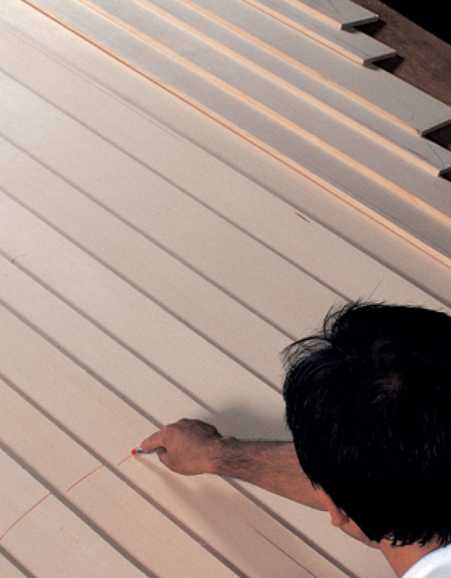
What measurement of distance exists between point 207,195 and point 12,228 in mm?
461

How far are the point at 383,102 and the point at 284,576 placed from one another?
1.43 meters

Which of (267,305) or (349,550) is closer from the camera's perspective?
(349,550)

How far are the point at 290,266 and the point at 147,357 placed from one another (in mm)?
409

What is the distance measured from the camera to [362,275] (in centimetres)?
204

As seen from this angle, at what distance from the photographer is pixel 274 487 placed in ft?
5.22

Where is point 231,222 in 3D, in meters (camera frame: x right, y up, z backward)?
(0.01, 0.15, -2.13)

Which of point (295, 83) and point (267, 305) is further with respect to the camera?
point (295, 83)

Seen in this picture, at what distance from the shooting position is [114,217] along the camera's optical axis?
2108 mm

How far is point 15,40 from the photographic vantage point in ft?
8.42

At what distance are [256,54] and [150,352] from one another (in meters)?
1.13

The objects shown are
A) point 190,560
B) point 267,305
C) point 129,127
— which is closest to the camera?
point 190,560

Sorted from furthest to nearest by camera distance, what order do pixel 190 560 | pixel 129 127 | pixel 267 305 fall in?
1. pixel 129 127
2. pixel 267 305
3. pixel 190 560

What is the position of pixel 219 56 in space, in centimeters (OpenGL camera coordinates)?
(-2, 65, -261)

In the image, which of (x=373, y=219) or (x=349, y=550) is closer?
(x=349, y=550)

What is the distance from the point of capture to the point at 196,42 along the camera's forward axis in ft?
8.69

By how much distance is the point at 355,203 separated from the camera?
220 centimetres

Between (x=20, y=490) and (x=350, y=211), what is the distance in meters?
1.05

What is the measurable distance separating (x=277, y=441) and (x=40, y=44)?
4.83 feet

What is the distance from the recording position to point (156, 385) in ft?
5.90

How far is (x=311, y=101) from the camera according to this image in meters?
2.49

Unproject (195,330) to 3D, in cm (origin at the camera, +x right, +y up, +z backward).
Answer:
(-6, -9, -190)

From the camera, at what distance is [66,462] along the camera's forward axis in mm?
1652
